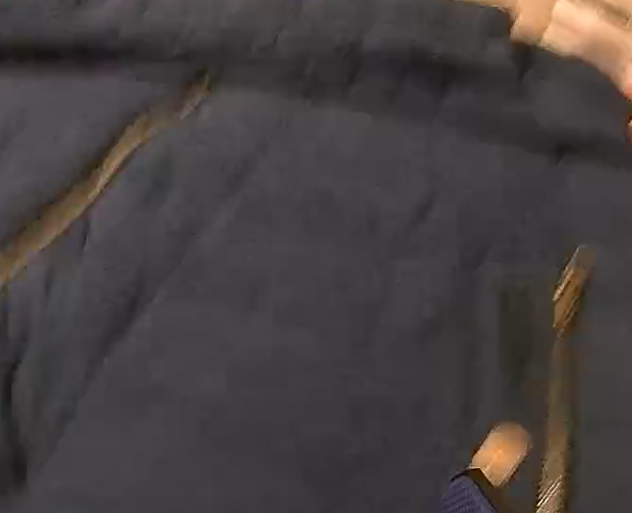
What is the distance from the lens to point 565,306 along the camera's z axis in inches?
7.89

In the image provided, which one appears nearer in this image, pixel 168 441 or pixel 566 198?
pixel 168 441

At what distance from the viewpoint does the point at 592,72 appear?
1.224ft

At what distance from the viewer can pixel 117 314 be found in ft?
0.56

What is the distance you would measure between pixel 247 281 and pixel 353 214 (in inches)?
2.25

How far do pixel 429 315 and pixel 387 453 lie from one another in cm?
5.5

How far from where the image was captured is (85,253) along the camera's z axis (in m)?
0.19

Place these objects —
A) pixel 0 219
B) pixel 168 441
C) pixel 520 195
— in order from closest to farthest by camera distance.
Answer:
pixel 168 441 < pixel 0 219 < pixel 520 195

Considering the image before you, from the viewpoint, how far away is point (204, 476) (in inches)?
5.23

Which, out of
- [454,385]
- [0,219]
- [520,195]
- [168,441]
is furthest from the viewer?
[520,195]

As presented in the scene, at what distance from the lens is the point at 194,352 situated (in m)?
0.16

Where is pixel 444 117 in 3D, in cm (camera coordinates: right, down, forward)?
(6.9, -7.3, 30.5)

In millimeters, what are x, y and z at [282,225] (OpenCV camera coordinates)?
(-12, -11, 216)

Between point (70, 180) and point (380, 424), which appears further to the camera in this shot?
point (70, 180)

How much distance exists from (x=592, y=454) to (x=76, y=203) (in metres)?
0.20

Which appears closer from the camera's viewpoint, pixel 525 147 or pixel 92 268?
pixel 92 268

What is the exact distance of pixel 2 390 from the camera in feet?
0.47

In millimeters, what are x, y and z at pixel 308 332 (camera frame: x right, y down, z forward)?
(-2, 22, 175)

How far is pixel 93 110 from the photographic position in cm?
28.2

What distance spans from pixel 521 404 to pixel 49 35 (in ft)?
1.10

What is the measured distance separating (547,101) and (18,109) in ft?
0.97

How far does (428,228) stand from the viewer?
226mm

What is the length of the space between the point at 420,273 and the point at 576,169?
13.2cm
